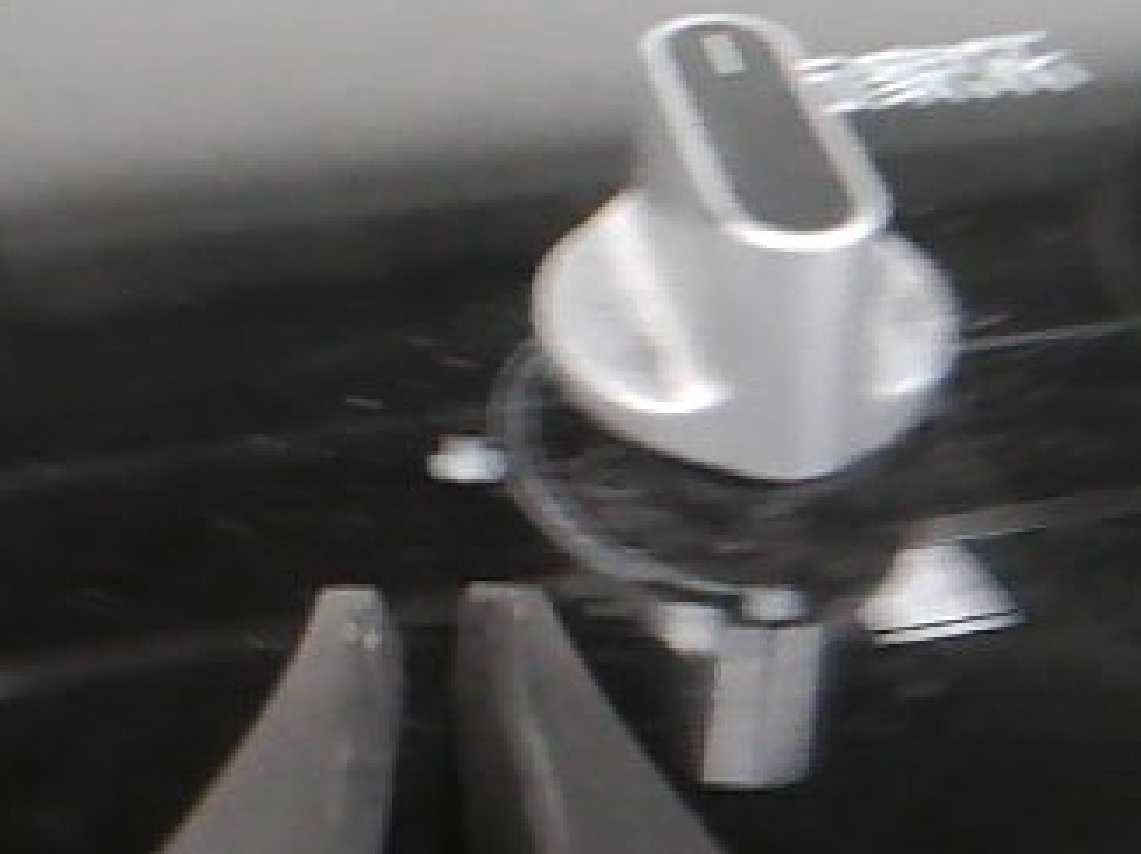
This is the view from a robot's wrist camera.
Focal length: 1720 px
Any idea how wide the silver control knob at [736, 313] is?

About 3.9cm across.

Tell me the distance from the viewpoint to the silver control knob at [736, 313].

It's 16.5cm away.

